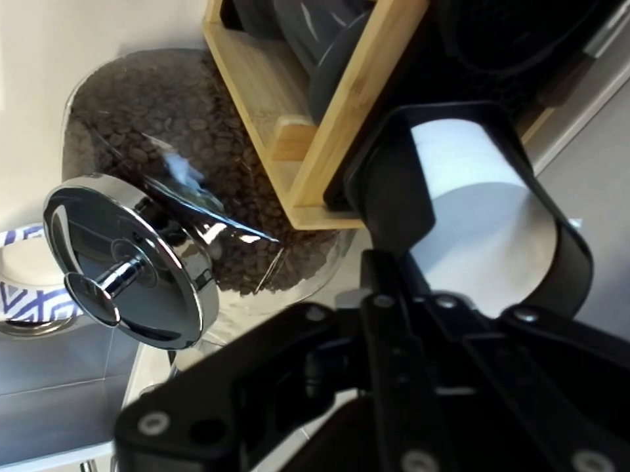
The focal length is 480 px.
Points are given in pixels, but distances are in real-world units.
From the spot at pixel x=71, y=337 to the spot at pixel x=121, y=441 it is 1093 mm.
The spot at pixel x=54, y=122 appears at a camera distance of 374 mm.
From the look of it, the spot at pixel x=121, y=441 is 78 mm from the camera.
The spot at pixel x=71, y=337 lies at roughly 1033 mm from the camera.
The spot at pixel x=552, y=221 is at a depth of 167 mm.
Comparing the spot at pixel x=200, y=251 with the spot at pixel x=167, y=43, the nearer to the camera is the spot at pixel x=200, y=251.
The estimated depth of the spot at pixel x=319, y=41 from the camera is 252 mm.
